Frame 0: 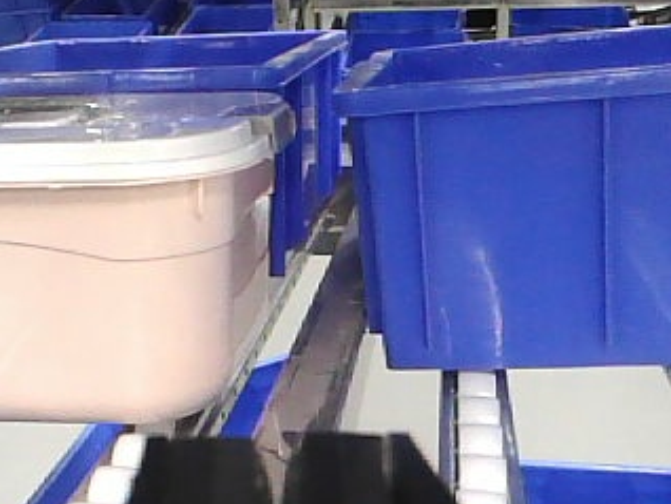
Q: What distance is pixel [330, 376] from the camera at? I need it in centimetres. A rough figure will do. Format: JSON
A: {"answer_cm": 58}
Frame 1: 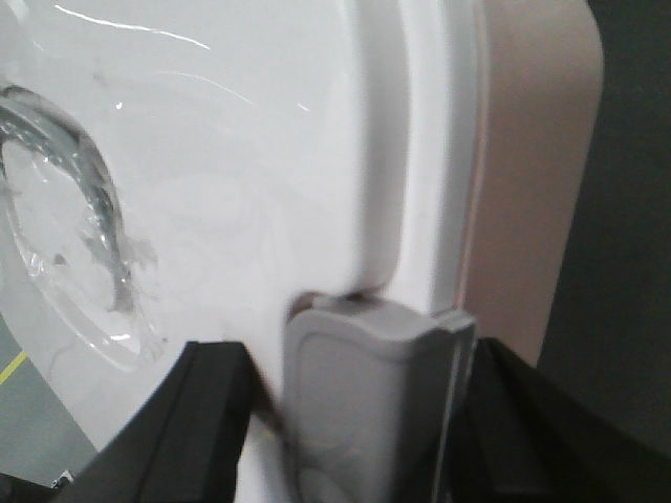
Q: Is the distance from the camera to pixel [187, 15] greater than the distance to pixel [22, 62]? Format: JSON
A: {"answer": false}
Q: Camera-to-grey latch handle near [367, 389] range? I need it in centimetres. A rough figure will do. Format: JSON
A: {"answer_cm": 8}
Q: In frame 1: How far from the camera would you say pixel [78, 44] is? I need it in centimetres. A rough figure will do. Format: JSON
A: {"answer_cm": 12}
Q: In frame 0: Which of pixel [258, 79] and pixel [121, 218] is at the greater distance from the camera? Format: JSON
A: {"answer": "pixel [258, 79]"}
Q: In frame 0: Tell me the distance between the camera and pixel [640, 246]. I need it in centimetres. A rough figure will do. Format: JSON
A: {"answer_cm": 58}
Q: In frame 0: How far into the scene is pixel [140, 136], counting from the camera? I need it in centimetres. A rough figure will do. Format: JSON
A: {"answer_cm": 47}
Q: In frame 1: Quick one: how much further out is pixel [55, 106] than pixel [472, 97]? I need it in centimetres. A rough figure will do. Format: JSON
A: {"answer_cm": 7}
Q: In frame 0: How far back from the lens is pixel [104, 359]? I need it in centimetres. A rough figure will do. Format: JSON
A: {"answer_cm": 51}
